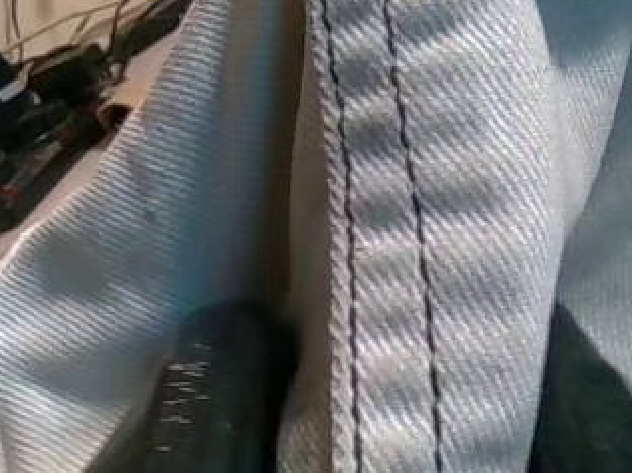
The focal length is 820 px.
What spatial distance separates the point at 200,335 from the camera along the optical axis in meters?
0.085

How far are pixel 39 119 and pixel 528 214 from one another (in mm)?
650

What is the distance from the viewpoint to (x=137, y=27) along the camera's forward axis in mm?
786

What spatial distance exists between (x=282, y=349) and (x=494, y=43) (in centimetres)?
3.7

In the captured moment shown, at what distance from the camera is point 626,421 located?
0.066m

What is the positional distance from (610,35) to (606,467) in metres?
0.051

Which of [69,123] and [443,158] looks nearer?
[443,158]

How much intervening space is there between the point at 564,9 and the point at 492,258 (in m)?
0.037

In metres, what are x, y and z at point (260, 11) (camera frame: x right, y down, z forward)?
(-0.006, -0.023, 0.085)

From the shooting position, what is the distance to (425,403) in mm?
65

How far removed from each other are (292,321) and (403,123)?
0.025m

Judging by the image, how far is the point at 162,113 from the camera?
0.316 feet

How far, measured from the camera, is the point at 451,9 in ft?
0.247

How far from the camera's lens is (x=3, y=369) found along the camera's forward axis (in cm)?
10.3

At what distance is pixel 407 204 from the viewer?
2.82 inches

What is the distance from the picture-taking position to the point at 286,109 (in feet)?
0.288

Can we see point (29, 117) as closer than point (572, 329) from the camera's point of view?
No

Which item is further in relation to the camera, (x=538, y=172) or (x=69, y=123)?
(x=69, y=123)

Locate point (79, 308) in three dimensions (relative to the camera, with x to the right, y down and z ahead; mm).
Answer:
(-30, 9, 103)

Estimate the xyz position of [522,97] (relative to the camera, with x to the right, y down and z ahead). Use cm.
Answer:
(1.8, -1.2, 7.4)

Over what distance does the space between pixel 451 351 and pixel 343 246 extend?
13 mm
